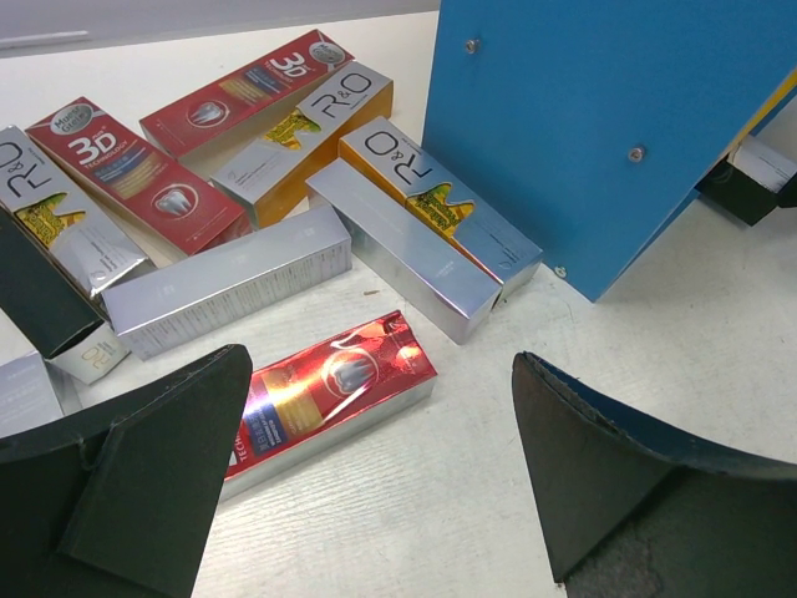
In this gripper-camera view, which is farther from the fingertips: the red box at (128, 173) or the silver toothpaste box at (162, 310)?

The red box.

For moving the red-and-silver box at (212, 123) to the silver toothpaste box at (162, 310), state the direction in the image: up or down.

Down.

Do the jaws appear to the right of the red-and-silver box at (212, 123)? (yes/no)

Yes.

